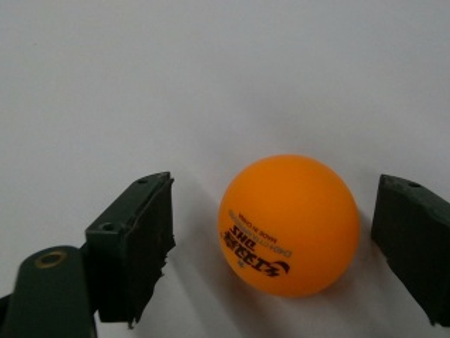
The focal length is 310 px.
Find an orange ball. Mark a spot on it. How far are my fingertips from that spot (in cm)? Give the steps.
Where the fingertips would meet: pixel (267, 186), depth ≈ 11.2 cm
Orange ball: pixel (287, 210), depth ≈ 7.3 cm
Ahead = object depth - fingertip depth = 7.3 - 11.2 = -3.9 cm
Right of the fingertips ≈ 0.2 cm
Down from the fingertips ≈ 0.3 cm
Distance = √(ahead² + right² + down²) = √((-3.9)² + 0.2² + 0.3²) = 3.9 cm
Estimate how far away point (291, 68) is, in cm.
14.1
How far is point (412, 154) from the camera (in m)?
0.118
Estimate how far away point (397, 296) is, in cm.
9.6
